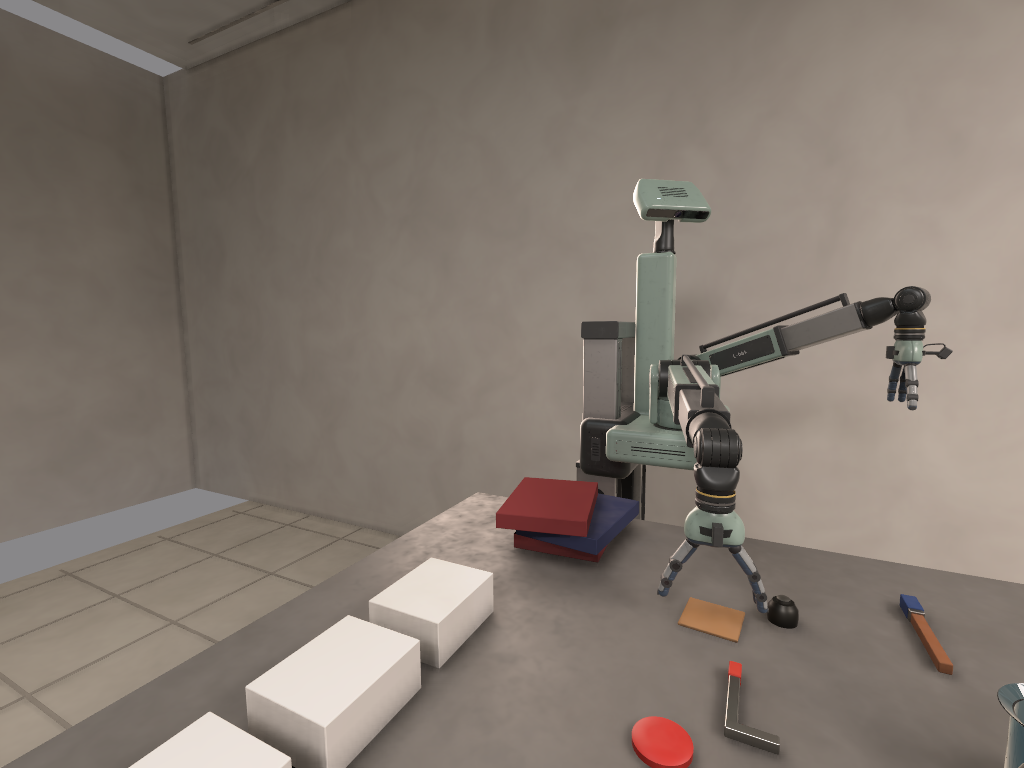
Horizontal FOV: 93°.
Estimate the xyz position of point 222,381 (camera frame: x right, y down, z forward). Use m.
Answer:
(-2.282, -0.020, 3.819)

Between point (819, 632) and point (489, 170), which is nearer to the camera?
point (819, 632)

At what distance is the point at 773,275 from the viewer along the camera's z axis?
2.040 meters

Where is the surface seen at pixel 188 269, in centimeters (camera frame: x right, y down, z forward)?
(-258.6, -91.5, 387.3)

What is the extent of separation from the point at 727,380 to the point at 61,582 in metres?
3.552

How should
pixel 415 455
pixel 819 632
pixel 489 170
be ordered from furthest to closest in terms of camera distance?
pixel 415 455, pixel 489 170, pixel 819 632

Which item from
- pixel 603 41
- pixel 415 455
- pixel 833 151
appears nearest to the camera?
pixel 833 151

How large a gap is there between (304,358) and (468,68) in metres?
2.088

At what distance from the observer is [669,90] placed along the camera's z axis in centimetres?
215.0

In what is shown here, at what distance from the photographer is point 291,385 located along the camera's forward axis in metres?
3.462

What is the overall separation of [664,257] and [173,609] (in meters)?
2.684

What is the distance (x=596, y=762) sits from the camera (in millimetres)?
539

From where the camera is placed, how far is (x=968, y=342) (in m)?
1.780

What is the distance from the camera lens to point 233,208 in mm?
3553

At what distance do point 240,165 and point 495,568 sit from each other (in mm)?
3692

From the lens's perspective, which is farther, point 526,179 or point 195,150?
point 195,150

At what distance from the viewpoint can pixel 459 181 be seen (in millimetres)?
2677

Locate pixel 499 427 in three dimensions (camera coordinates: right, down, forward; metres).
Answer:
(-0.070, 0.244, 2.719)

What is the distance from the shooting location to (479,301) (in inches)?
106.13

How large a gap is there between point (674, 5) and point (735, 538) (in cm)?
234.9

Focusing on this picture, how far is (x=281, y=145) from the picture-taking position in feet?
10.721

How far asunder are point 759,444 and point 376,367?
7.227 ft

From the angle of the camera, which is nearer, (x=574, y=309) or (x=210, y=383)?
(x=574, y=309)
